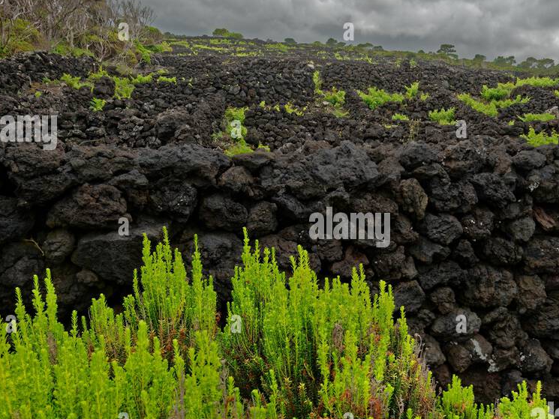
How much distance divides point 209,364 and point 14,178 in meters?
3.83

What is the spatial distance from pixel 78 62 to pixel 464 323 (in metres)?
11.7

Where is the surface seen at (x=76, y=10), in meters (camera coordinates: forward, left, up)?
(21.51, 7.53, 7.43)

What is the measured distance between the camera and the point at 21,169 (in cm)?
546

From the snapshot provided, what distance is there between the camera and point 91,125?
896 cm

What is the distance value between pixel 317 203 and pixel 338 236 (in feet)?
1.49

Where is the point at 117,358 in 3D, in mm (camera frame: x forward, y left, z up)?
(3320, 1014, -953)

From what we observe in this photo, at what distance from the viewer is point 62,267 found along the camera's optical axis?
5529 millimetres

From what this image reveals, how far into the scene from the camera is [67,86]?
11551 mm

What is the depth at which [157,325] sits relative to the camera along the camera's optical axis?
3832 millimetres

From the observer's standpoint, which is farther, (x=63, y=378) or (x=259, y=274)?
(x=259, y=274)

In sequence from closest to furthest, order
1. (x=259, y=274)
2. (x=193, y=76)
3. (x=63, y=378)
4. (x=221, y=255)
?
(x=63, y=378) < (x=259, y=274) < (x=221, y=255) < (x=193, y=76)

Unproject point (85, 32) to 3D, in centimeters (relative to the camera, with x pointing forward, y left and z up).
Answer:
(2115, 713, 654)

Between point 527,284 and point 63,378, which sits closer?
point 63,378

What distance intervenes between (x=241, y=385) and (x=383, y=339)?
38.7 inches

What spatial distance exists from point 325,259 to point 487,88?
10345 millimetres

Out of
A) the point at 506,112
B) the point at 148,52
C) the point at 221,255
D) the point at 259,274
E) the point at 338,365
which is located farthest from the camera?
the point at 148,52

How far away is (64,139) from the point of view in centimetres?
840

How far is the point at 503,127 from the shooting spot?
32.1 ft

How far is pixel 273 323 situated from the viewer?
324cm

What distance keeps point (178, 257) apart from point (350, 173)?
2710 millimetres

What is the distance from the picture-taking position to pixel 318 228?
5854 millimetres

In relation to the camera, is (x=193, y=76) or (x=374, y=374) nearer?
(x=374, y=374)
